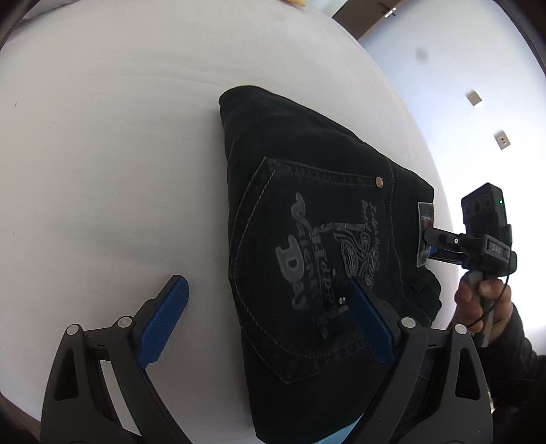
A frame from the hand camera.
> In terms of depth, which comes first from the camera: the spot at (149, 267) or the spot at (177, 131)?
the spot at (149, 267)
> what depth is the white bed seen at (102, 136) at
124 millimeters
> Find which of the spot at (388, 62) and the spot at (146, 246) lies farther from the camera.
the spot at (388, 62)
